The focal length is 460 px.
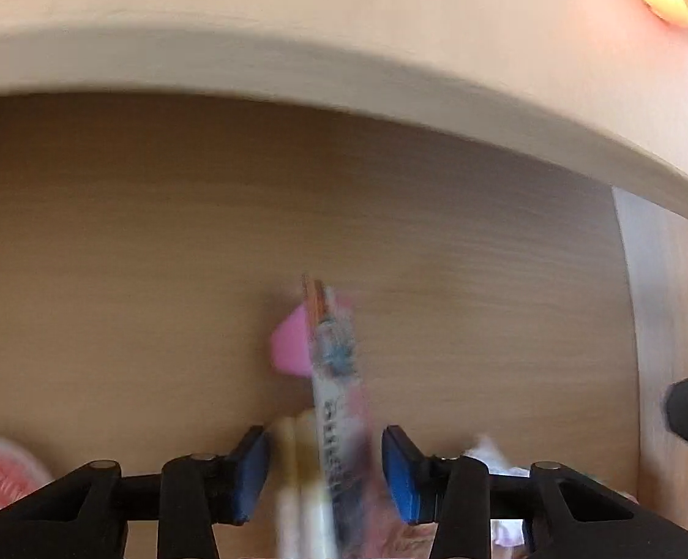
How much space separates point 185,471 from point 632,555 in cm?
8.6

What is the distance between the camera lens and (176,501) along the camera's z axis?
0.073 metres

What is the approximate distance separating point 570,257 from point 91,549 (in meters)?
0.229

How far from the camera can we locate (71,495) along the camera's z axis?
71 mm

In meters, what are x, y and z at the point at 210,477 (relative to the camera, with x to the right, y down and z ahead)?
(-0.028, 0.041, 0.086)

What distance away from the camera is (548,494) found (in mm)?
75

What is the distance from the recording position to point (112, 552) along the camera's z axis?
55 mm

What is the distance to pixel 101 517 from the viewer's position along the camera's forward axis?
64 mm

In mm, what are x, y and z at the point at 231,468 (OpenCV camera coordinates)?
(-24, 40, 90)

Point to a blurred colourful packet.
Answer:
(338, 399)

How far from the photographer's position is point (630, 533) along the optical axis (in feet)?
0.189

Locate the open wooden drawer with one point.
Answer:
[108, 289]

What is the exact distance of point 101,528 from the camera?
0.199 feet

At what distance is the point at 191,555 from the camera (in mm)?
58

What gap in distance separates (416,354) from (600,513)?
109 mm

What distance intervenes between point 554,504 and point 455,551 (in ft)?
0.079
